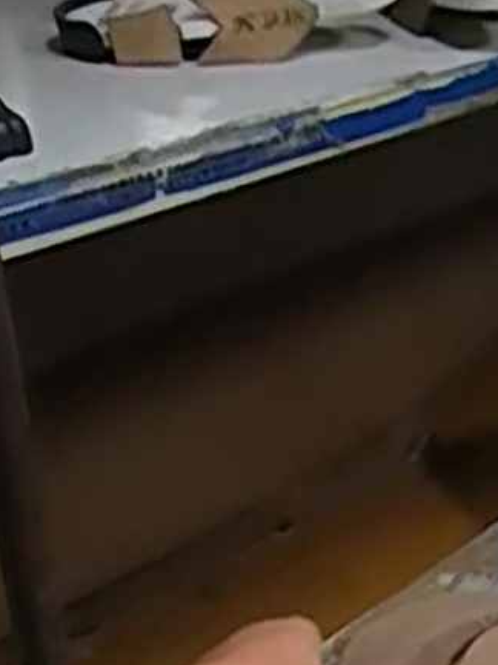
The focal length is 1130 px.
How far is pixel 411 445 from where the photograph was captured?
5.488ft

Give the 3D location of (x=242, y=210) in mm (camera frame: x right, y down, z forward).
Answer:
(-5, -127, 1250)

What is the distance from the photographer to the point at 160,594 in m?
1.49

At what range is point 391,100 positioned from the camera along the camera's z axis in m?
0.75

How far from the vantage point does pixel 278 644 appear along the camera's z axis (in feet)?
1.78

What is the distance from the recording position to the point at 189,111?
807 mm

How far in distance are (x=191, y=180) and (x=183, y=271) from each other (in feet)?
2.04

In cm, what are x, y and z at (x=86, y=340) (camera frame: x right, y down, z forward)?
(-16.8, 1.2, 122.1)

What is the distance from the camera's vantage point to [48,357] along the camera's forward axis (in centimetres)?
119.6

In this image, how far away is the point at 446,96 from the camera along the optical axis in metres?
0.78

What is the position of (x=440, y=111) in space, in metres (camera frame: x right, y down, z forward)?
(0.129, -0.145, 0.778)

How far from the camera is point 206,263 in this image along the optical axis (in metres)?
1.27

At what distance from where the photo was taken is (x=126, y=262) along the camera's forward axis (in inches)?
47.03
